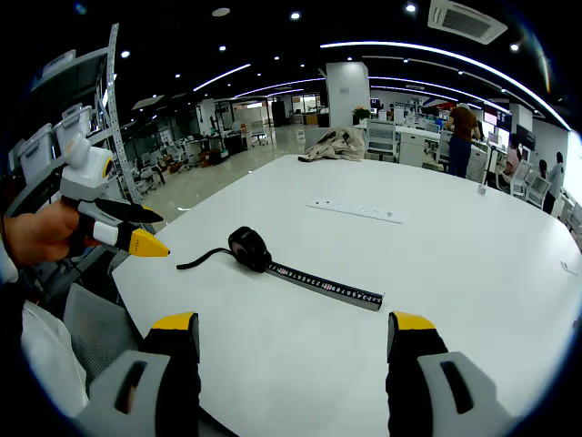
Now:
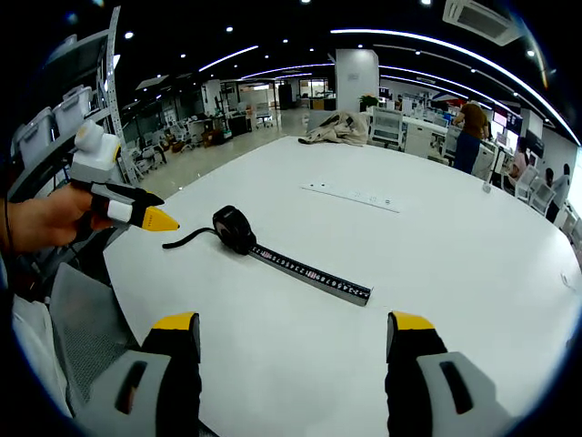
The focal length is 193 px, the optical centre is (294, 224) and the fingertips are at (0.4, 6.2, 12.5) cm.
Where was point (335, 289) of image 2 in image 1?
[350, 298]
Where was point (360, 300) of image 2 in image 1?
[374, 306]
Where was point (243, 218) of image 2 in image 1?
[259, 238]
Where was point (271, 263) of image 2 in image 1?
[287, 278]
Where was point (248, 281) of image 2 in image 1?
[264, 296]
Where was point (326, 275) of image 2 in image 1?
[341, 286]
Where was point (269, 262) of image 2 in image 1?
[285, 278]
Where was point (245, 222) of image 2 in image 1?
[260, 242]
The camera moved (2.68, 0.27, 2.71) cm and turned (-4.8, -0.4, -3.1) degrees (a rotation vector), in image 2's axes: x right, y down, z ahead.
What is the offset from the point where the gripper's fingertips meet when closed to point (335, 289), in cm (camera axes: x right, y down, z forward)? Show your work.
Same point in image 1: (350, 298)
Lens distortion: too large to triangulate
Estimated depth: about 28.9 cm
Right of the camera: about 6.5 cm
Down from the camera: about 10.3 cm
From the fingertips = (right, down, depth) - fingertips = (6.5, 10.3, 28.9) - (0.4, 6.2, 12.5) = (6.1, 4.1, 16.4) cm
Would closing now pinch that exact spot? no
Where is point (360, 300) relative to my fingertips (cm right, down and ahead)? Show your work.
Same point in image 1: (374, 306)
Lens distortion: too large to triangulate
Estimated depth: about 26.9 cm
Right of the camera: about 10.3 cm
Down from the camera: about 11.6 cm
From the fingertips = (right, down, depth) - fingertips = (10.3, 11.6, 26.9) - (0.4, 6.2, 12.5) = (9.9, 5.4, 14.4) cm
Would closing now pinch that exact spot? no
